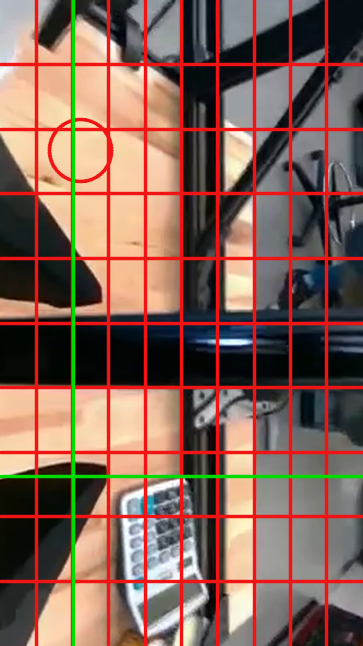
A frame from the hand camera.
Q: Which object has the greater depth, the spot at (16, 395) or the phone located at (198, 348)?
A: the spot at (16, 395)
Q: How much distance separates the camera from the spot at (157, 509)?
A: approx. 20.2 inches
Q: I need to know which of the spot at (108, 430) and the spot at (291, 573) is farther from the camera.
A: the spot at (291, 573)
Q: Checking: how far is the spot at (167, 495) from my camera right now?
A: approx. 20.9 inches
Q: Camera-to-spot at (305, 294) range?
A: approx. 90.1 inches
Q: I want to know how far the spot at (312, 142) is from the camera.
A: approx. 102.3 inches
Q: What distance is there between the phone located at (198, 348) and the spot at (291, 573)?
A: approx. 106.3 inches
